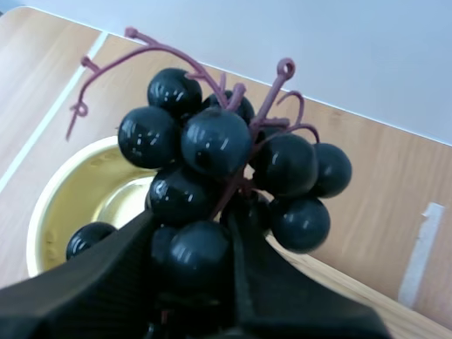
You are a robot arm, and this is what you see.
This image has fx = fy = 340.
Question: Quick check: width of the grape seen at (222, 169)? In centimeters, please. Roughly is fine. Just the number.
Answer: 2

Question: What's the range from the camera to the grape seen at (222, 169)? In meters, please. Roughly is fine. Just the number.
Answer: 0.10

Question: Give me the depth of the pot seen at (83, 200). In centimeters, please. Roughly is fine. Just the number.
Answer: 34

